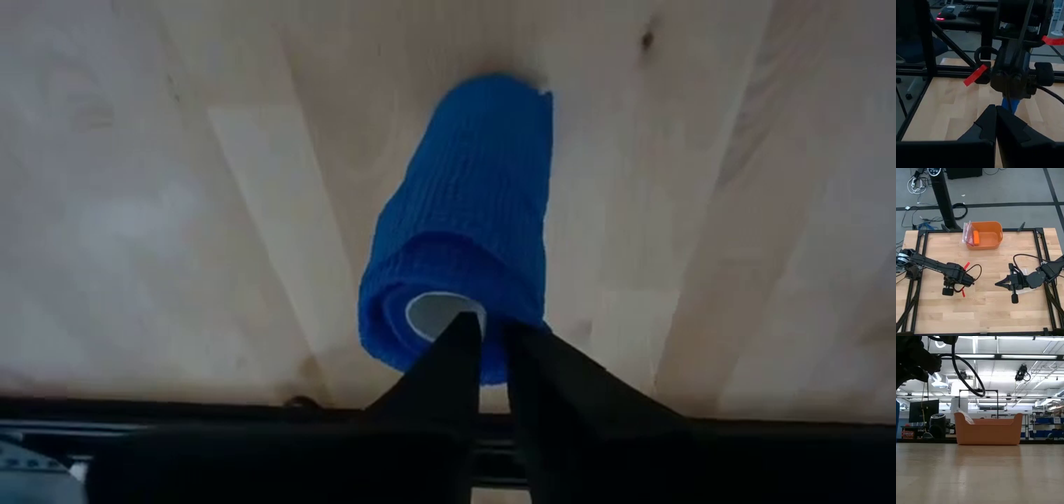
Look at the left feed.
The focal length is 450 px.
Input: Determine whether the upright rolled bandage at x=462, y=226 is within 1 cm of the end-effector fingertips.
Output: nope
